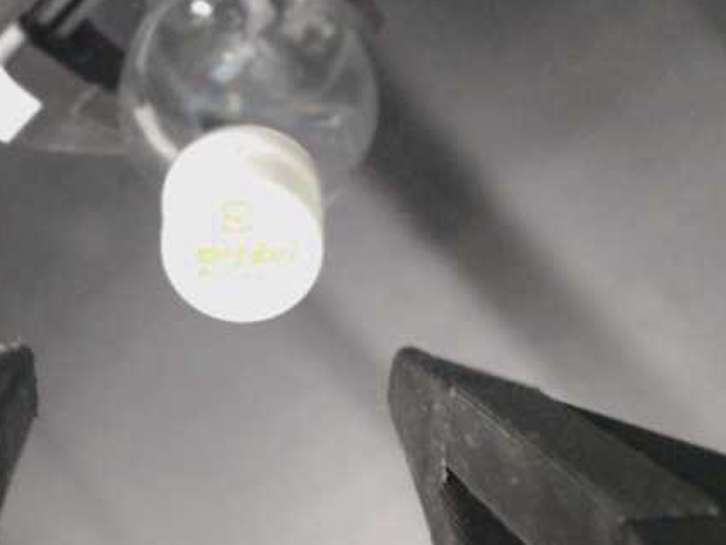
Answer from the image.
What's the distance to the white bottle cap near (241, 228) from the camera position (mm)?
198 millimeters

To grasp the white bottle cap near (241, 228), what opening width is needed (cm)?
3.0 centimeters

